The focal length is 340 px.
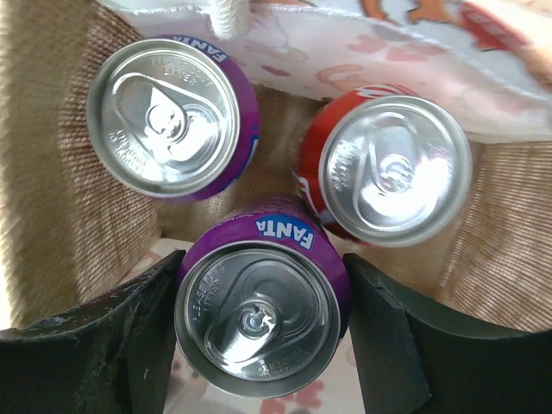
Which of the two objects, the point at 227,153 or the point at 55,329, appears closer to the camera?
the point at 55,329

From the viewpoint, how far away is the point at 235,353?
10.5 centimetres

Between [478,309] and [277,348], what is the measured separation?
14.2 cm

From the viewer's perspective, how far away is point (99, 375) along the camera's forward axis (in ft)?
0.22

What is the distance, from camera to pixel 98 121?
4.60 inches

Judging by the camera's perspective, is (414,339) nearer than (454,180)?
Yes

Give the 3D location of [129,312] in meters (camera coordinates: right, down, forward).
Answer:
(-0.036, 0.025, 0.082)

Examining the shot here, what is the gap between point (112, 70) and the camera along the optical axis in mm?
113

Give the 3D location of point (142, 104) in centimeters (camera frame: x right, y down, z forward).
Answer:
(-4.6, -3.6, 11.6)

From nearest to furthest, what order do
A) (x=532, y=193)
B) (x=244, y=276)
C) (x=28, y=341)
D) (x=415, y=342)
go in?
(x=28, y=341) → (x=415, y=342) → (x=244, y=276) → (x=532, y=193)

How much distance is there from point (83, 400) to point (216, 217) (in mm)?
177

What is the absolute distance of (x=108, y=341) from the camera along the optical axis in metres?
0.07

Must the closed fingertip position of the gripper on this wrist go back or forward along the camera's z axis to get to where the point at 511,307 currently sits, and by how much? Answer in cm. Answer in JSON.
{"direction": "forward", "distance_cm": 1.9}

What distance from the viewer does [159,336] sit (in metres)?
0.10

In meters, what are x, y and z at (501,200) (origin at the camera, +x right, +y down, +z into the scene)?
(0.136, -0.006, 0.202)

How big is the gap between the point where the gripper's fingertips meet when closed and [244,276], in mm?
49

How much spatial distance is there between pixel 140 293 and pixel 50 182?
4.9cm

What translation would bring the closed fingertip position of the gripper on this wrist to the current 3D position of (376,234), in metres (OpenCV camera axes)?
(0.041, -0.011, -0.025)

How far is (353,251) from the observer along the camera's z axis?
24.3cm

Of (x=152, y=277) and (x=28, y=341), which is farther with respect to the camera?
(x=152, y=277)

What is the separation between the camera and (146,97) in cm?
11.6

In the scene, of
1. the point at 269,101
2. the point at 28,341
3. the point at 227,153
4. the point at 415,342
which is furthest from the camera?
the point at 269,101

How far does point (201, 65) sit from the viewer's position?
0.375 feet

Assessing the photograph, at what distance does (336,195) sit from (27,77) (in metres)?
0.10

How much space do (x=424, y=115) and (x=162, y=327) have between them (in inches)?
4.40

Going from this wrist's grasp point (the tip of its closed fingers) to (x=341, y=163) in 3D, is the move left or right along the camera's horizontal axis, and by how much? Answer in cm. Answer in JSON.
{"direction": "right", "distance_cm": 2.7}

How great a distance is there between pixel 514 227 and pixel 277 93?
0.525 ft
